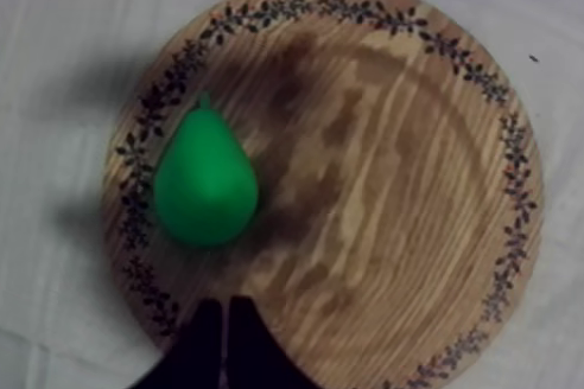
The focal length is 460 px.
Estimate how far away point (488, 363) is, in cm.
30.3
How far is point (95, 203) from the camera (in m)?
0.309
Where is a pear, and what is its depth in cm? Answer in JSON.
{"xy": [205, 179], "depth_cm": 25.4}
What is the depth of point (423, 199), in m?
0.294
